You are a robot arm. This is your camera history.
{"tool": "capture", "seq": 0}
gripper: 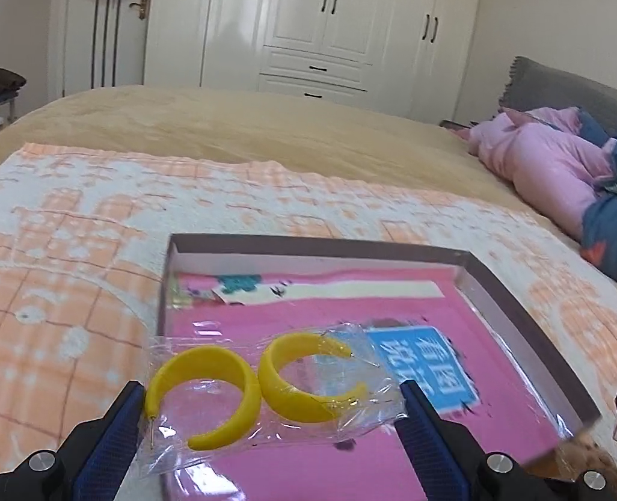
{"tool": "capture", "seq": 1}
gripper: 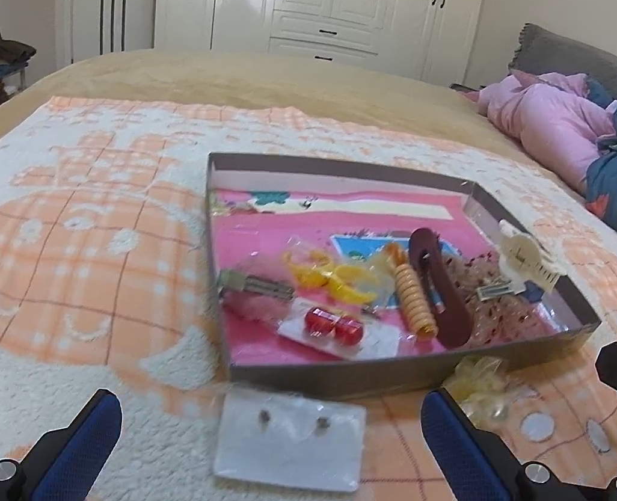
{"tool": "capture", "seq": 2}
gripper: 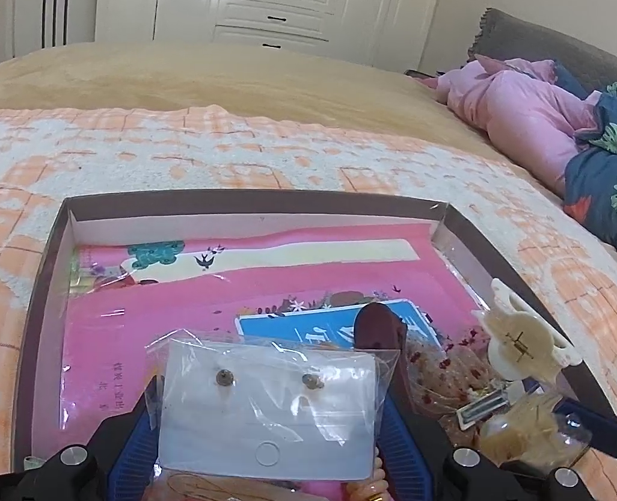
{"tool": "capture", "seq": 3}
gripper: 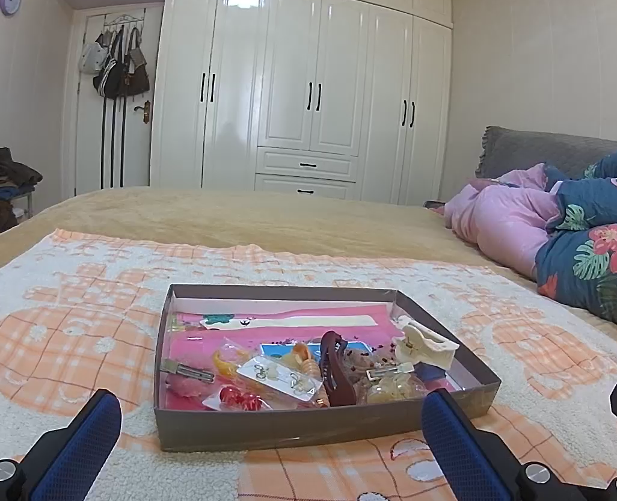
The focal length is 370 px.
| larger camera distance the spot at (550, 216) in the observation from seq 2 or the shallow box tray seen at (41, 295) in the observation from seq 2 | spot at (550, 216) in the observation from seq 2 |
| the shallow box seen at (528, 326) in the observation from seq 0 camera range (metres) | 0.29 |
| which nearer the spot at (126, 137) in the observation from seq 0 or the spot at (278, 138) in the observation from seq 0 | spot at (126, 137) in the observation from seq 0 |
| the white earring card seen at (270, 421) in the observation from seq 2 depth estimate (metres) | 0.09 |
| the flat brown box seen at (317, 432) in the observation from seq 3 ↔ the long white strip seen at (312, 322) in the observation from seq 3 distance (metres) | 0.21 |
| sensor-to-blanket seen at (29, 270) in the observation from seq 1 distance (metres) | 0.21 |
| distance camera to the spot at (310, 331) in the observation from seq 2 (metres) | 0.20 |
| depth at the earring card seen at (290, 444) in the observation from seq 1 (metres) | 0.14 |
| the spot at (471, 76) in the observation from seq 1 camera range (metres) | 2.56 |
